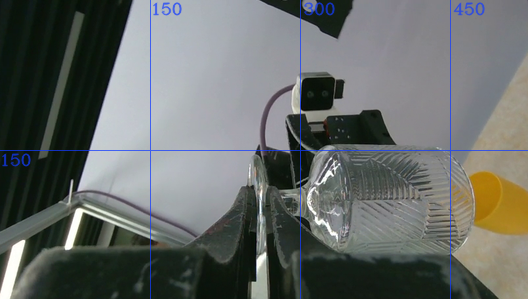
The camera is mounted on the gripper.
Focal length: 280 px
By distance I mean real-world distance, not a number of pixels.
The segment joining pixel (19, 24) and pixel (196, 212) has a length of 174 cm.
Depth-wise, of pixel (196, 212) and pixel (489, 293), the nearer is pixel (489, 293).
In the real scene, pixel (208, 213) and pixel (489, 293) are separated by 66 cm, point to point.
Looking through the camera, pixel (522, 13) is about 66 cm away.
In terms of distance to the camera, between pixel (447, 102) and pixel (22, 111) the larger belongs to pixel (22, 111).
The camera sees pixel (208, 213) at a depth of 82 cm.
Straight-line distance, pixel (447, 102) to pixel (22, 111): 239 cm.
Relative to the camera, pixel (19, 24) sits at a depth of 166 cm.
